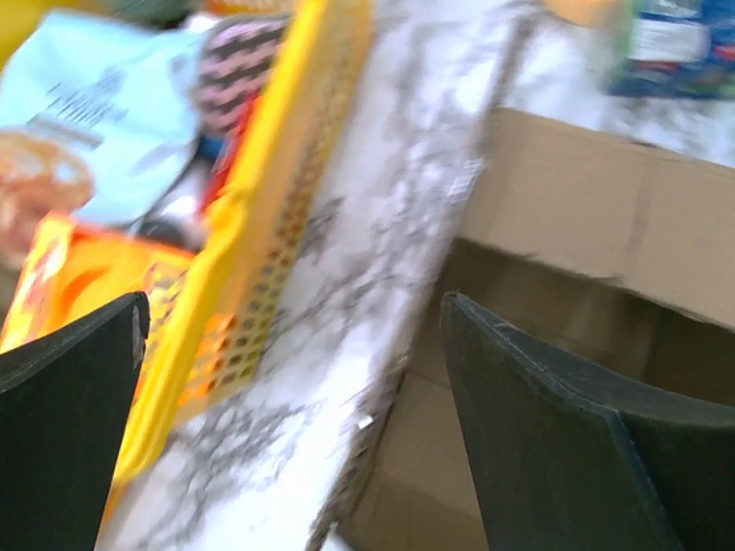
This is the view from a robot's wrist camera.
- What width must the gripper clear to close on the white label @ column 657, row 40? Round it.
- About 0.03 meters.
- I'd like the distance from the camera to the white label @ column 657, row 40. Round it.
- 0.42 meters from the camera.
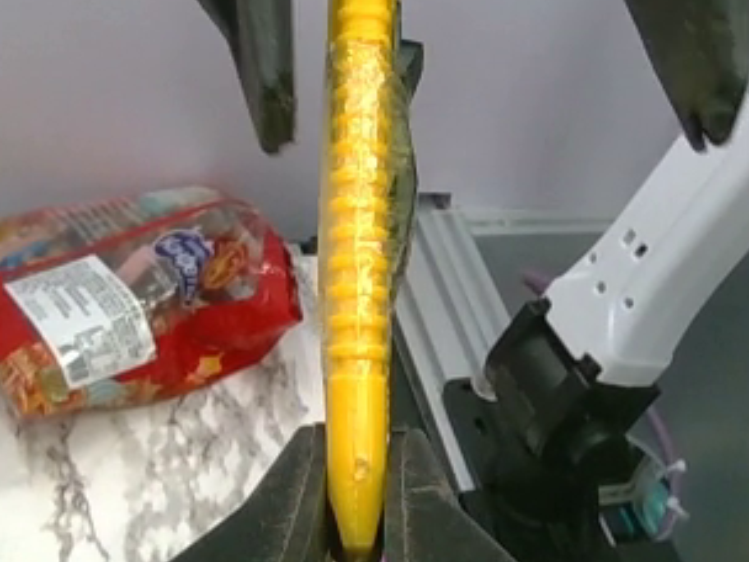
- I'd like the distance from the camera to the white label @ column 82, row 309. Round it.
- 0.58 meters from the camera.
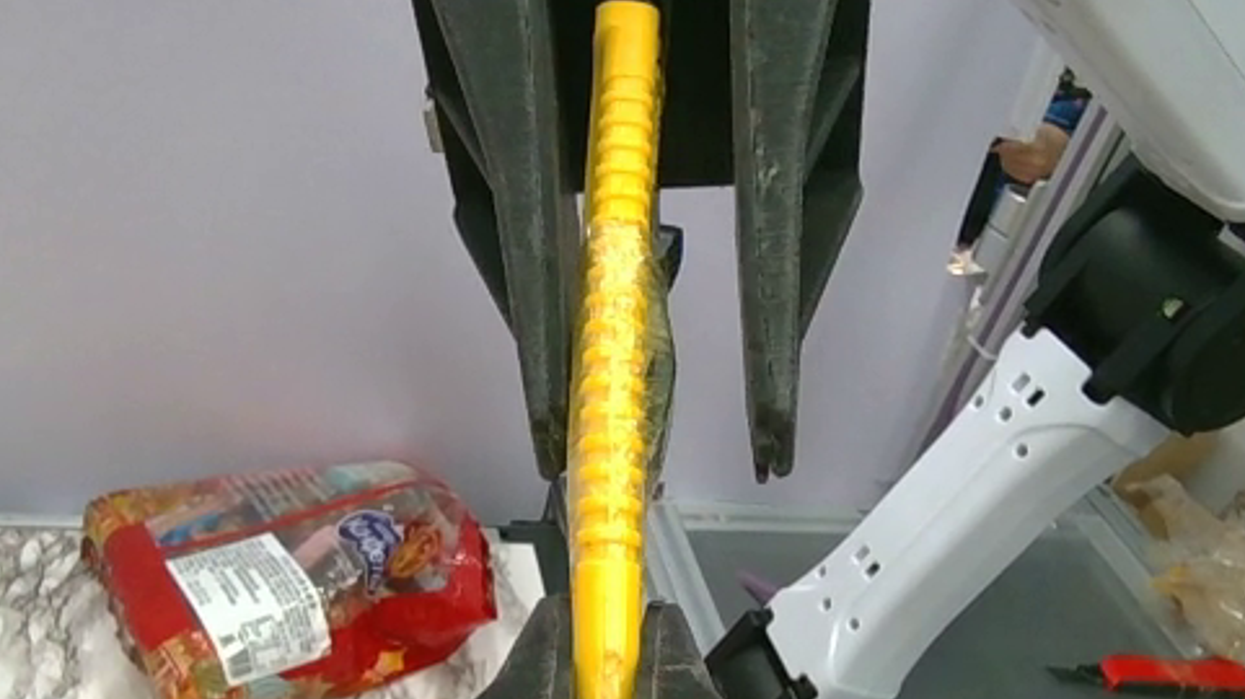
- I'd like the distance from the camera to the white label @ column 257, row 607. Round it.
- 0.54 meters from the camera.
